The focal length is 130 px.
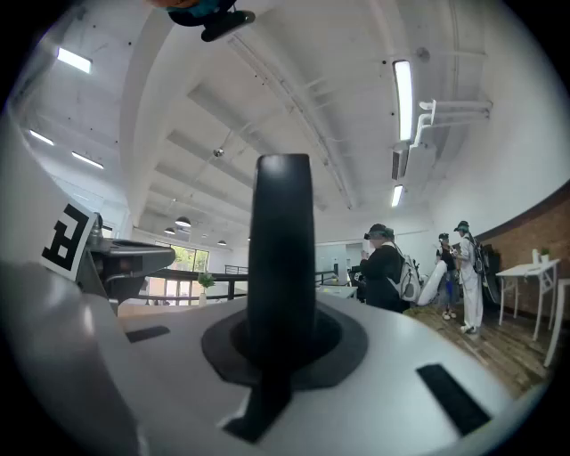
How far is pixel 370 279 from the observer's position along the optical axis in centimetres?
107.1

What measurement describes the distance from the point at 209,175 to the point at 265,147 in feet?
5.396

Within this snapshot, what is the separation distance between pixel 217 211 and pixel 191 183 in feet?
4.660

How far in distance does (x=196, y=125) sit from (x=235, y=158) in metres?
0.992

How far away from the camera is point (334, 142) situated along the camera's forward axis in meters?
2.115

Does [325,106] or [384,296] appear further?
[325,106]

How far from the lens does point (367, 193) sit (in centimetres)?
337.5

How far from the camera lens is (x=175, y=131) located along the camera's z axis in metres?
1.746

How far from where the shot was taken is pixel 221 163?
8.579 feet

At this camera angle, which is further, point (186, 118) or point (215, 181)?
point (215, 181)

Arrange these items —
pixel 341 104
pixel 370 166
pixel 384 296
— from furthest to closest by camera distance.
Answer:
pixel 370 166, pixel 341 104, pixel 384 296

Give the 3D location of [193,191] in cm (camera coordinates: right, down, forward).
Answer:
(-264.3, -89.5, 330.1)

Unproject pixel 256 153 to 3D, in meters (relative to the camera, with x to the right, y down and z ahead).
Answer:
(-0.600, -1.352, 2.405)

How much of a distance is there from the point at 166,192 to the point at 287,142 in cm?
368.6

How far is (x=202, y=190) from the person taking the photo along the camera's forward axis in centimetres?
316.5

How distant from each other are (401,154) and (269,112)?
210.4 cm

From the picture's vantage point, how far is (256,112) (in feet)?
5.575

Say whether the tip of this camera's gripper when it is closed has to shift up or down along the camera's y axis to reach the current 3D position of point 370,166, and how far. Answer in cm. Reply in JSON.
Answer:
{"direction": "up", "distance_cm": 126.4}

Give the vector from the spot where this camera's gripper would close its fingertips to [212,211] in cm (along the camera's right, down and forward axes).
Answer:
(-247.4, -45.8, 399.2)

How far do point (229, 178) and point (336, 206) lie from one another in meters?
3.194

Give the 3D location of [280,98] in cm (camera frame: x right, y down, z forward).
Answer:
(-9.8, -171.7, 146.0)

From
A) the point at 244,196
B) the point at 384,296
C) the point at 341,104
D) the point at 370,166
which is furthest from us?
the point at 244,196

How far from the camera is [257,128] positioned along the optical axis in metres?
1.943

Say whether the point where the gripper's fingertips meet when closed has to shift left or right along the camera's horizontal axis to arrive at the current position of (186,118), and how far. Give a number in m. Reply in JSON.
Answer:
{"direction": "left", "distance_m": 1.654}

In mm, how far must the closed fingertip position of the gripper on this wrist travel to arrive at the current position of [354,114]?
2468

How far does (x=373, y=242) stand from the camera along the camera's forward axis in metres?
1.245

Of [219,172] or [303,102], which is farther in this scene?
[219,172]
